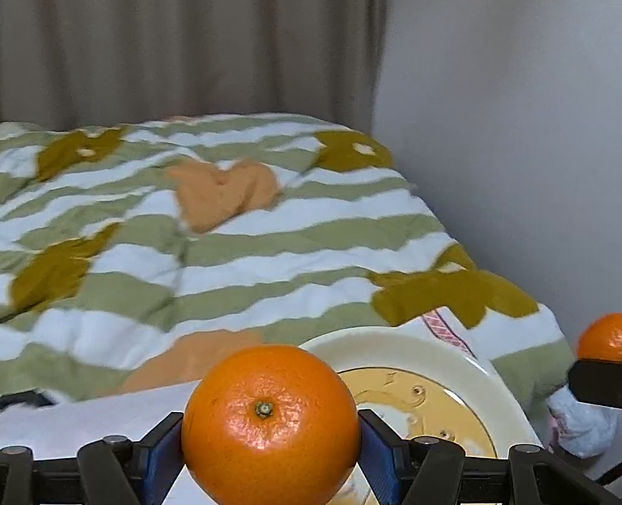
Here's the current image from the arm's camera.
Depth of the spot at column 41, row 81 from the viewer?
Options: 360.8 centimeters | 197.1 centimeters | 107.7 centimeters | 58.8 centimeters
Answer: 107.7 centimeters
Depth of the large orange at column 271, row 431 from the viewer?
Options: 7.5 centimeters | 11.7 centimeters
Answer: 11.7 centimeters
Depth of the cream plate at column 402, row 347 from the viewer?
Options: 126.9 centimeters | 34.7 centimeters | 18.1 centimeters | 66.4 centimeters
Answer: 34.7 centimeters
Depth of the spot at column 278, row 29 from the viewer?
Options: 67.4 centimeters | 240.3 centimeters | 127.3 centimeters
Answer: 127.3 centimeters
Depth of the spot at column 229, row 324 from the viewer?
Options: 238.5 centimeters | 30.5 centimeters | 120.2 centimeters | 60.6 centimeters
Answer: 60.6 centimeters
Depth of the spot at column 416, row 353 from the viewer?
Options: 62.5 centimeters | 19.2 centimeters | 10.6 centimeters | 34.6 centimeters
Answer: 34.6 centimeters
